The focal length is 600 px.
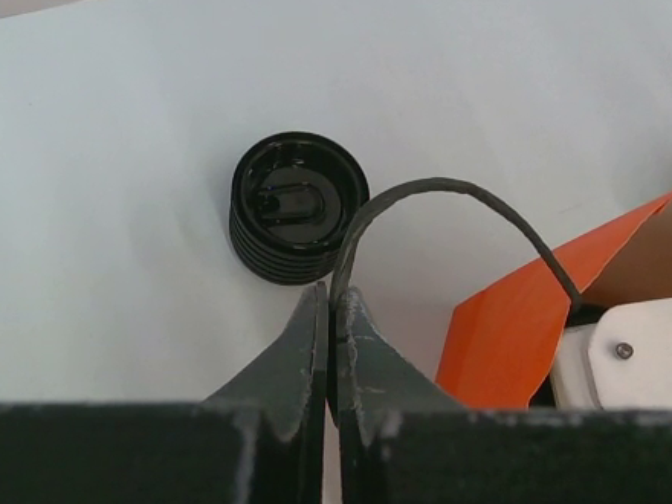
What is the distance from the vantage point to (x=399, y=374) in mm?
91

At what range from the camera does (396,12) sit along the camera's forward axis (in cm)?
53.6

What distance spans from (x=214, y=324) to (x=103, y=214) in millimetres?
115

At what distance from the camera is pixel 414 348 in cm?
44.6

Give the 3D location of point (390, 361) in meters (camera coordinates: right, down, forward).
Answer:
(0.009, 0.017, 0.097)

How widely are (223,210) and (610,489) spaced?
43.3 centimetres

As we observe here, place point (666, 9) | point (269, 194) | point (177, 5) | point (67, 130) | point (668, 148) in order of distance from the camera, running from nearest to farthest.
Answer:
point (269, 194) → point (67, 130) → point (177, 5) → point (668, 148) → point (666, 9)

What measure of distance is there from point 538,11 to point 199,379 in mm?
460

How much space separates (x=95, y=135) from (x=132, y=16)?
0.114m

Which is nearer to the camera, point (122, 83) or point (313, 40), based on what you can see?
point (122, 83)

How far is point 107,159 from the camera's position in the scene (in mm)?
447

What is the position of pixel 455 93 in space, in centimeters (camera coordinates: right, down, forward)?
(10.6, -14.0, 52.1)

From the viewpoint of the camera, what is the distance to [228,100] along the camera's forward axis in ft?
1.573

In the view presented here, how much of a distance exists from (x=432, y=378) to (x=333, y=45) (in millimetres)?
291

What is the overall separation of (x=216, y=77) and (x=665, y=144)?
41.2 centimetres

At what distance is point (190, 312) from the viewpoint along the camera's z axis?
0.424 m

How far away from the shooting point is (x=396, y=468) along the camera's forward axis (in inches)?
1.32

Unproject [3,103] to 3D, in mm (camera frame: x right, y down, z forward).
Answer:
(-251, -113, 445)

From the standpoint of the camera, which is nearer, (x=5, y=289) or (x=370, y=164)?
(x=5, y=289)

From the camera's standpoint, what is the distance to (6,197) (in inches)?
16.72

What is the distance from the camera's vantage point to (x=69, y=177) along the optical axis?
0.437 metres

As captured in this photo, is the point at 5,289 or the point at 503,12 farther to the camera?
the point at 503,12

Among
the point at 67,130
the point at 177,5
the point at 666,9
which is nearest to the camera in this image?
the point at 67,130
